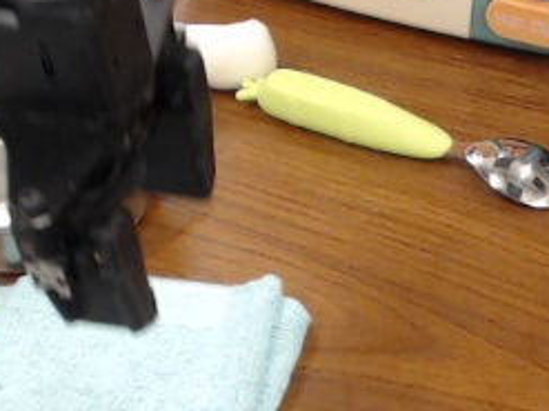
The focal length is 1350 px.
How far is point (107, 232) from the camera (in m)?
0.347
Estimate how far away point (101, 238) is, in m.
0.345
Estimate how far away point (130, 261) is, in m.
0.361
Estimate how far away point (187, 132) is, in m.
0.406
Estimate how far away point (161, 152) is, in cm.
41.4
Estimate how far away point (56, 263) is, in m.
0.344
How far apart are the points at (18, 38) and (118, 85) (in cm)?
2.7
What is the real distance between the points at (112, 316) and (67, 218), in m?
0.046
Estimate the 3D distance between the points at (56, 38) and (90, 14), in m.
0.013
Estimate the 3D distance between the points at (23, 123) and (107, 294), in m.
0.049
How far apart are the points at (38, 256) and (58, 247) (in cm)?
0.6
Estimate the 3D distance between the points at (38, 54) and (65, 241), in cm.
4.7
